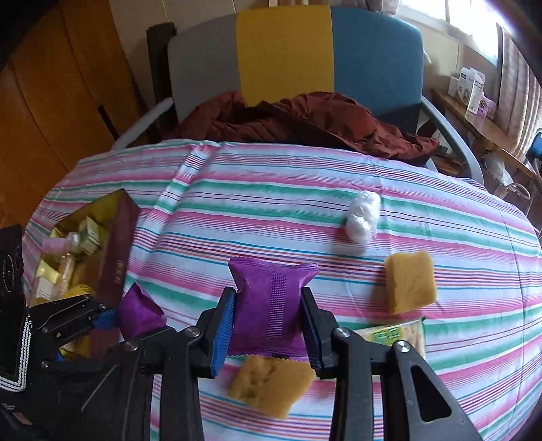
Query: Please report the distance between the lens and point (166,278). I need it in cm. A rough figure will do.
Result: 24 cm.
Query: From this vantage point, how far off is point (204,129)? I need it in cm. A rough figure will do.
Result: 48 cm.
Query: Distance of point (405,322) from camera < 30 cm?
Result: Yes.
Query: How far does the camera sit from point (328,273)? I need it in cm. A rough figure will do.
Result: 22 cm.
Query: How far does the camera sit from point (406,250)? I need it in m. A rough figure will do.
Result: 0.23 m.
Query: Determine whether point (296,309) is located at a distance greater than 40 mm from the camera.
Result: Yes.
